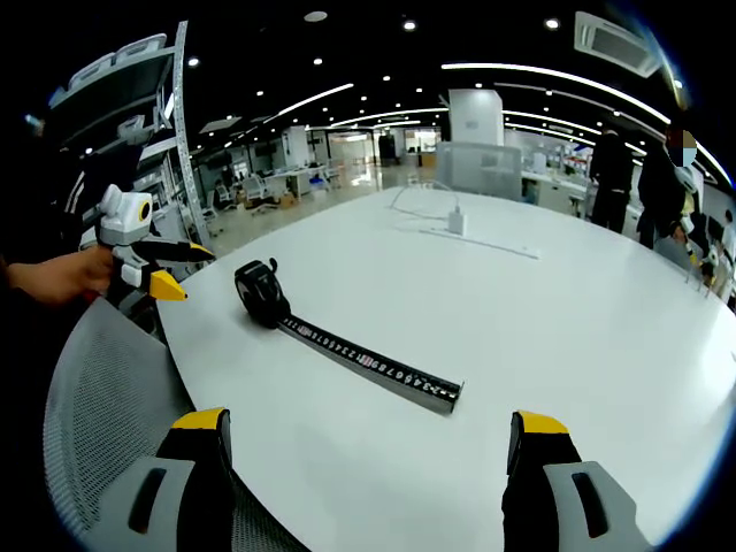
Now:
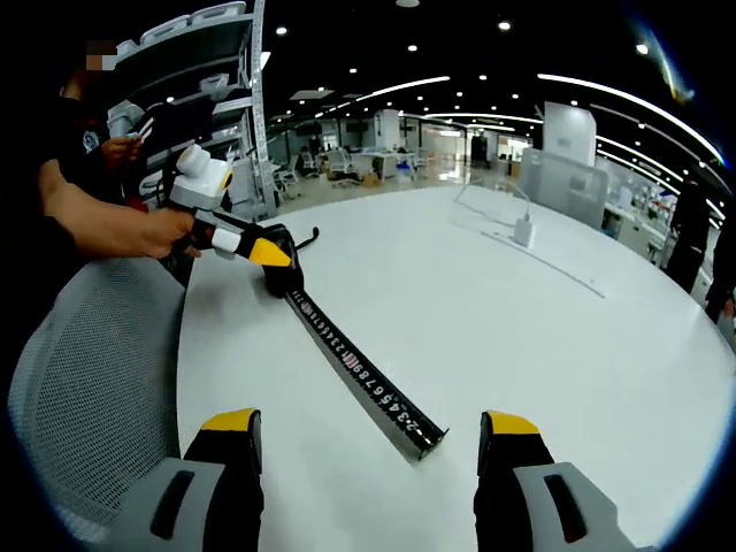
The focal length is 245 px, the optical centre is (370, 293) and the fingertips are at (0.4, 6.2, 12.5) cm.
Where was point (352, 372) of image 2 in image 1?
[371, 368]
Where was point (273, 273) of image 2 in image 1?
[259, 307]
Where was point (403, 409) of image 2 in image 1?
[424, 381]
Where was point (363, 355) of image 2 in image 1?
[376, 353]
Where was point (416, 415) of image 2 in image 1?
[436, 382]
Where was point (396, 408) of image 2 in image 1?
[418, 382]
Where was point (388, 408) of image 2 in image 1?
[413, 384]
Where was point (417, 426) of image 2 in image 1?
[439, 389]
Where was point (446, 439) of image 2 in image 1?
[464, 390]
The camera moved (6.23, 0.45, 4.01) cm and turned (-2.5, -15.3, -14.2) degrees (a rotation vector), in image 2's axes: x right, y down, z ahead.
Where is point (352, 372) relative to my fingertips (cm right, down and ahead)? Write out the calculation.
Match in image 1: (371, 368)
Lens distortion: small
Without the rotation = (371, 368) rotated by (2.5, 15.3, 14.2) degrees = (419, 364)
Parallax in x = 419 - 352 = 67 px
Pixels from centre = 419 - 370 = 49 px
Depth = (focal length * move right - pixels from centre * move ahead) / parallax = (245 * 6.23 - 49 * 4.01) / 67 = (1526.35 - 196.49) / 67 = 1329.86 / 67 = 19.8 cm
Right of the camera ~ -1.5 cm
Down from the camera ~ 6.7 cm
Offset = (right, down, depth) - fingertips = (-1.5, 6.7, 19.8) - (0.4, 6.2, 12.5) = (-1.9, 0.5, 7.3) cm
If I closed now, would that point be between the fingertips? no
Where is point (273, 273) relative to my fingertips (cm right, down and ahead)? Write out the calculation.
Match in image 1: (259, 307)
Lens distortion: small
Without the rotation = (259, 307) rotated by (2.5, 15.3, 14.2) degrees = (331, 278)
Parallax in x = 331 - 273 = 58 px
Pixels from centre = 331 - 370 = -39 px
Depth = (focal length * move right - pixels from centre * move ahead) / parallax = (245 * 6.23 - (-39) * 4.01) / 58 = (1526.35 - (-156.39)) / 58 = 1682.74 / 58 = 29.0 cm
Right of the camera ~ -12.3 cm
Down from the camera ~ -2.6 cm
Offset = (right, down, depth) - fingertips = (-12.3, -2.6, 29.0) - (0.4, 6.2, 12.5) = (-12.7, -8.8, 16.5) cm
If I closed now, would that point be between the fingertips? no
